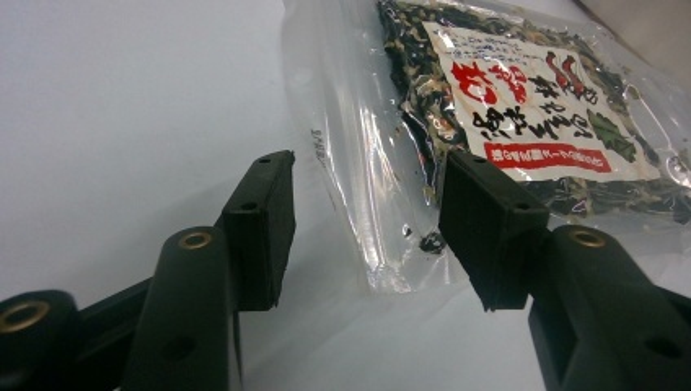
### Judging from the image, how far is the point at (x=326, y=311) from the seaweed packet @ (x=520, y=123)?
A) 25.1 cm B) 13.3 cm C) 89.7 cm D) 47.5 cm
B) 13.3 cm

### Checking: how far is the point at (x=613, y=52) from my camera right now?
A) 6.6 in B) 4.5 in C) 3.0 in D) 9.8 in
D) 9.8 in

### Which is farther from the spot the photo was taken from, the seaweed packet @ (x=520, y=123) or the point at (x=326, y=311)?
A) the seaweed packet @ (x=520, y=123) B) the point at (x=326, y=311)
A) the seaweed packet @ (x=520, y=123)

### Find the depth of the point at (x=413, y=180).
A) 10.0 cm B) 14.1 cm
B) 14.1 cm

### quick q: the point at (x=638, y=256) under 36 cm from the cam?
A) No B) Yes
B) Yes

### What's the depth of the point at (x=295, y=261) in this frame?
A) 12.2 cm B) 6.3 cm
A) 12.2 cm

